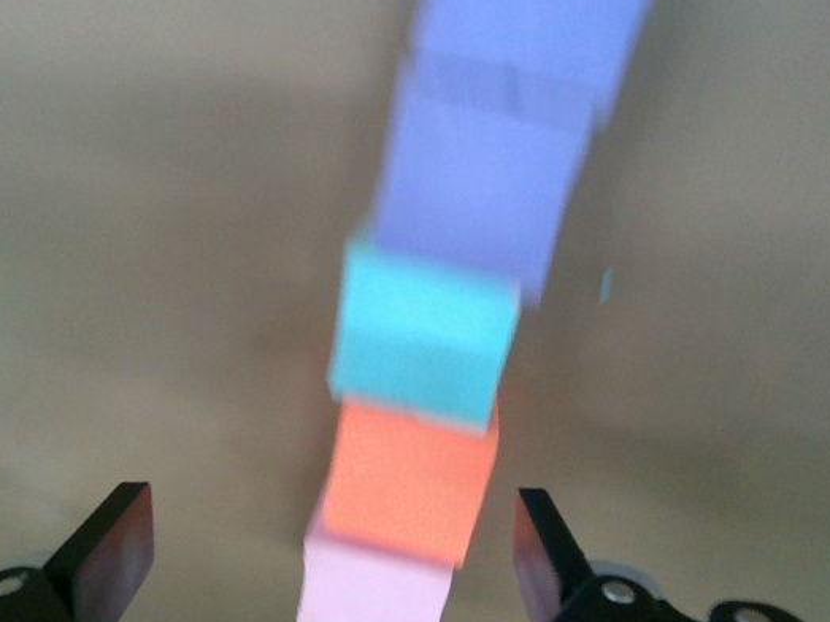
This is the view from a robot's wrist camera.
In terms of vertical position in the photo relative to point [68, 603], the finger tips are further up.
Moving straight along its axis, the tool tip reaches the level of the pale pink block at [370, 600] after 10 cm.
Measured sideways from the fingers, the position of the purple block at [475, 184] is 4 cm right.
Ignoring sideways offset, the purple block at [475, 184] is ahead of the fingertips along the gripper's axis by 5 cm.
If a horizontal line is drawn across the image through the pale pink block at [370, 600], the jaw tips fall above it.
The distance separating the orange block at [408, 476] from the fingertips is 8 cm.
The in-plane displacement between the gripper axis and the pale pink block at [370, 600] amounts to 1 cm right and 8 cm down.
